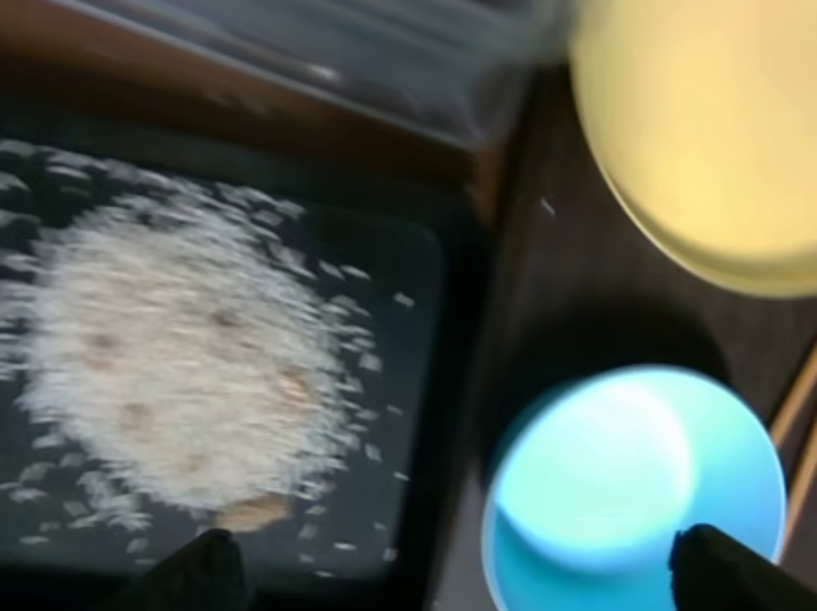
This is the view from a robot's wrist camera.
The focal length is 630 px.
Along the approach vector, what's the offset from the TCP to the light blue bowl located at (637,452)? 0.154 meters forward.
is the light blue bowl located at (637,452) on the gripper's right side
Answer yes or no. yes
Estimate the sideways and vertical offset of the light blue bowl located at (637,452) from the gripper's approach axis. 0.082 meters right, 0.093 meters down.
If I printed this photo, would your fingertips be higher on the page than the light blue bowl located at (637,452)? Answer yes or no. No.
